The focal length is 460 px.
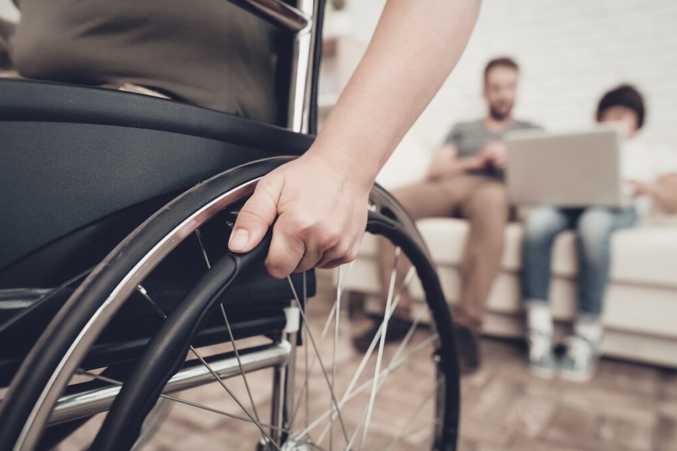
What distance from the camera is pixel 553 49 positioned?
259 centimetres

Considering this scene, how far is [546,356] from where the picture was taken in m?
1.52

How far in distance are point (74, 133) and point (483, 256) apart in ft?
5.06

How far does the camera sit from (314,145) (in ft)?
1.25

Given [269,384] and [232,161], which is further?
[269,384]

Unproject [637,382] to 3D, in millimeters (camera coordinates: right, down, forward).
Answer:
(930, 490, 1440)

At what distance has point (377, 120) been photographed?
38 cm

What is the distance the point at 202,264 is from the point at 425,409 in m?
1.01

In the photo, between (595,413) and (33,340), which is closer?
(33,340)

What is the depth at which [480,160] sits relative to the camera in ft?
6.84

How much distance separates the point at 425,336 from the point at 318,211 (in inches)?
65.3

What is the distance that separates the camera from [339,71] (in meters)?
2.86

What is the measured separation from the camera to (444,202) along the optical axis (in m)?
2.01

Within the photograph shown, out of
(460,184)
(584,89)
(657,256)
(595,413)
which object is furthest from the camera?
(584,89)

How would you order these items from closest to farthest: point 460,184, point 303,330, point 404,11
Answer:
point 404,11
point 303,330
point 460,184

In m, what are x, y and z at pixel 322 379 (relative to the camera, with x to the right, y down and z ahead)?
(-0.05, 0.46, 1.39)

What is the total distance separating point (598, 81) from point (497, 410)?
80.1 inches

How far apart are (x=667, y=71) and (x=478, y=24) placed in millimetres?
1003

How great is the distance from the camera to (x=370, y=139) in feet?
1.26

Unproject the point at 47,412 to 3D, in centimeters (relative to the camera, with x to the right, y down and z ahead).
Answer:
(-16, 11, 26)

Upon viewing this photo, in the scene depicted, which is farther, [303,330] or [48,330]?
[303,330]

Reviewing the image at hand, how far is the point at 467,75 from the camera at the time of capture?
113 inches

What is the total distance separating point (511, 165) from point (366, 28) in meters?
2.01
